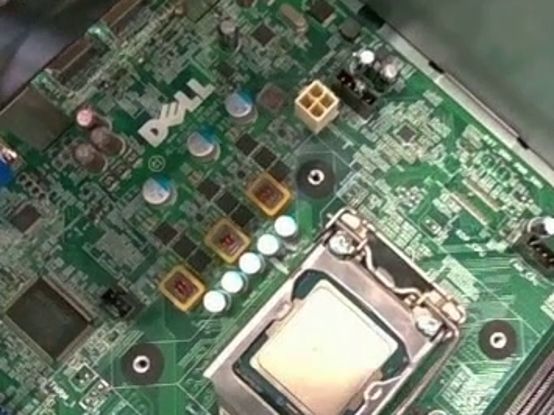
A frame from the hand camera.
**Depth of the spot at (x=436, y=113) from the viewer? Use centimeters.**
approximately 19.7 cm

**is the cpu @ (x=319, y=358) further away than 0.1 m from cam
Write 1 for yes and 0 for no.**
1

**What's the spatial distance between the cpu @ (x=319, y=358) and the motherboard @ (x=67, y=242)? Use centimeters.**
approximately 8.3 cm

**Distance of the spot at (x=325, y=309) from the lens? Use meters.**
approximately 0.182 m

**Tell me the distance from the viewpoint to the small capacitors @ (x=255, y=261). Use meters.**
approximately 0.183 m

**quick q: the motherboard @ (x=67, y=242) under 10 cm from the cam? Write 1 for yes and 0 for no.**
0

